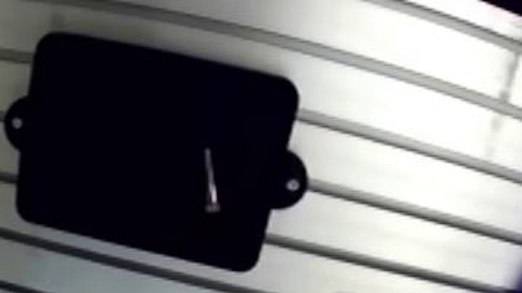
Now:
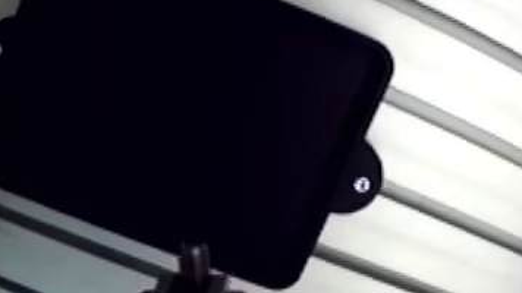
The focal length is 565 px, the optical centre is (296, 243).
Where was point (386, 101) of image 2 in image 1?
[299, 120]
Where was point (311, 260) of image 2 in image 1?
[264, 246]
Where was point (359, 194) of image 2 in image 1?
[292, 192]
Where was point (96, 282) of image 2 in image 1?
[111, 285]
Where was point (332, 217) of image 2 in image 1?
[273, 212]
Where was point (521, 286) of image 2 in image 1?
[442, 248]
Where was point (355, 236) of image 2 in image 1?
[296, 224]
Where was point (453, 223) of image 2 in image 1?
[373, 204]
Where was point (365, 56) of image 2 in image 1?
[276, 90]
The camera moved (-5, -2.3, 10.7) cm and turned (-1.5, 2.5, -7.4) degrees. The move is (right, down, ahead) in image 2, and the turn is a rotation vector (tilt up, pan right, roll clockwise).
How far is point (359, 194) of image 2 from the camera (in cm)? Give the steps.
Match in image 1: (292, 192)
Lens distortion: small
Corrected for the turn = (292, 192) rotated by (1.5, -2.5, 7.4) degrees = (275, 175)
Shift in x = 275 − 359 = -84 px
Pixels from centre = 275 − 296 = -21 px
Depth = (focal length × move right − pixels from centre × move ahead) ÷ shift = (565 × (-5) − (-21) × 10.7) ÷ (-84) = (-2825 − (-224.7)) ÷ (-84) = -2600.3 ÷ (-84) = 31.0 cm
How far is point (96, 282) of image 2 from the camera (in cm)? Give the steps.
Match in image 1: (111, 285)
Lens distortion: too large to triangulate
Depth by eye ≈ 33.9 cm
